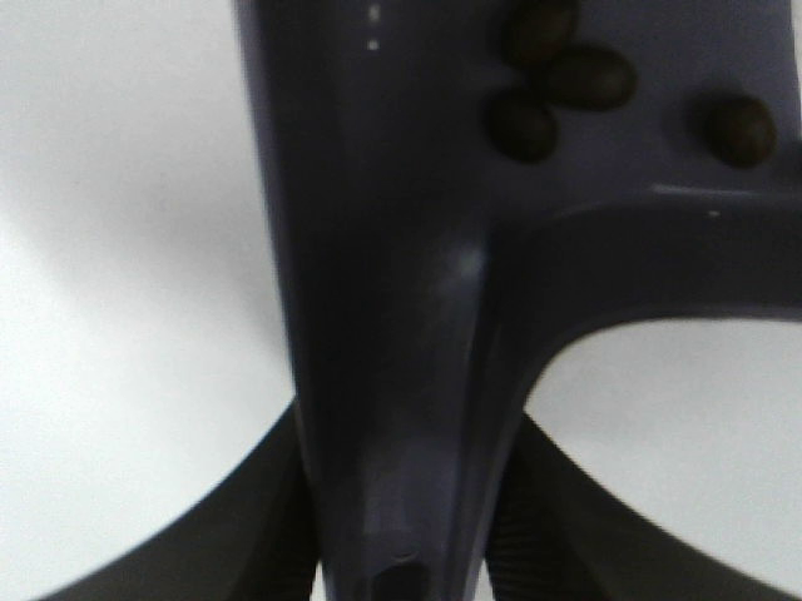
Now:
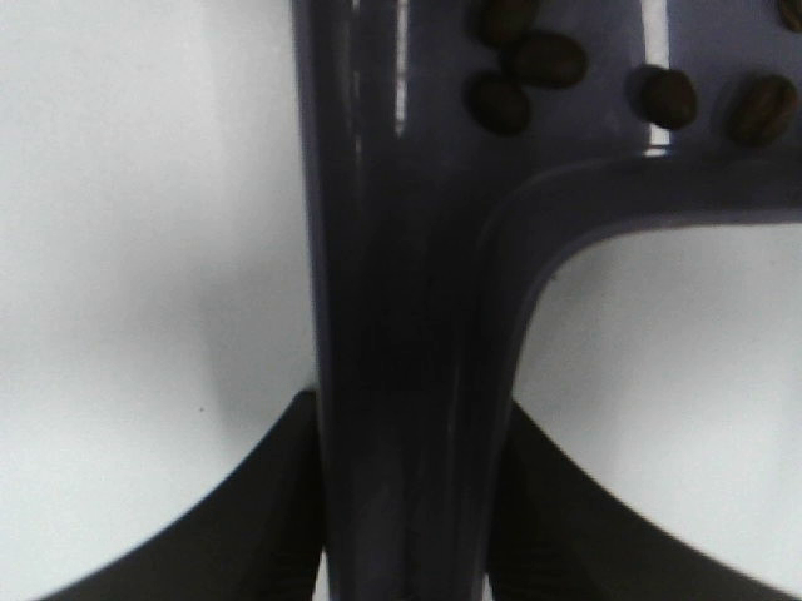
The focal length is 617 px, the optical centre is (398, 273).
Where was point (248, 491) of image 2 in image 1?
on the gripper
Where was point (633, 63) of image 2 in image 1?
moved
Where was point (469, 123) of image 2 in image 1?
moved
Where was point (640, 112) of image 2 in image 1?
moved
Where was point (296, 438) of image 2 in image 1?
on the gripper
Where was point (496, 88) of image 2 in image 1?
moved
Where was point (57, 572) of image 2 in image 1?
out of view
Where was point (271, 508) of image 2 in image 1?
on the gripper
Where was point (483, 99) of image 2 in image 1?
moved
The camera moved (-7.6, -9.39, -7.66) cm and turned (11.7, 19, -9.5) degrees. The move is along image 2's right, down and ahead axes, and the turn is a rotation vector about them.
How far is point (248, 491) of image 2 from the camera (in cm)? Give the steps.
Match in image 1: it moves with the camera, so can't triangulate
Depth by eye ≈ 8.2 cm
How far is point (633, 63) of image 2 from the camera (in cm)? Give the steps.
Match in image 1: it moved, so can't triangulate
Depth by eye ≈ 11.0 cm
